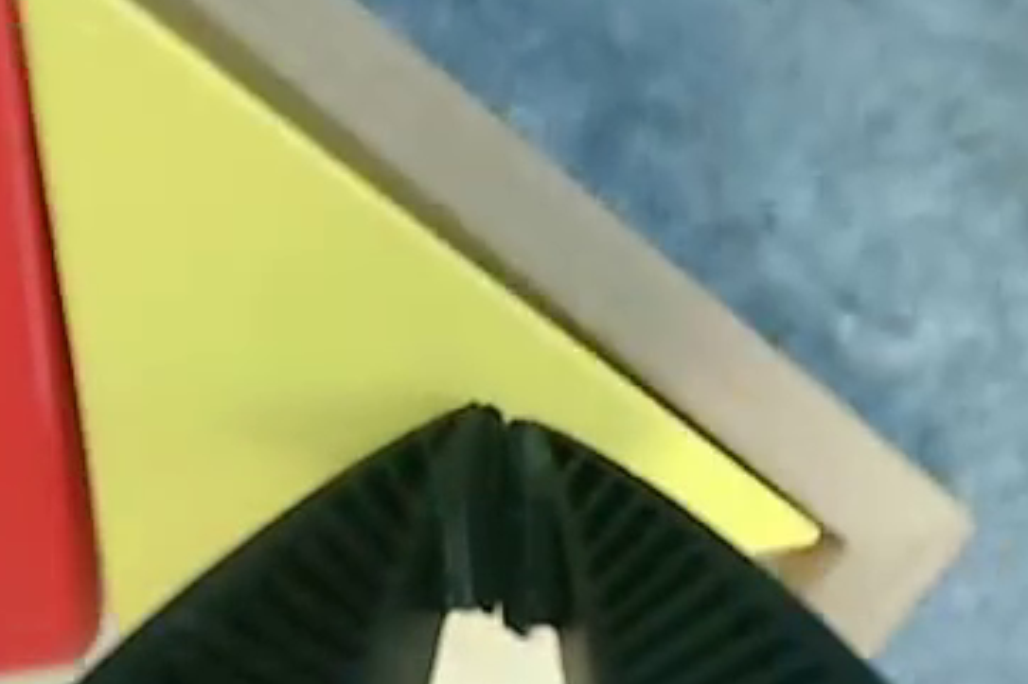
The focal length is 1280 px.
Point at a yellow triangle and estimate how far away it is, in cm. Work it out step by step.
Pixel: (271, 319)
Edge pixels: (118, 621), (421, 227)
Size in pixels = sqrt((421 - 118)^2 + (621 - 227)^2) = 497 px
Physical size: about 4.7 cm
Distance from the camera = focal length * physical size / size in pixels = 1280 * 4.7 / 497 = 12.1 cm
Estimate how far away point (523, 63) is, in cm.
12.5
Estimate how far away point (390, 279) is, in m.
0.12
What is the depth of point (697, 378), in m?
0.12
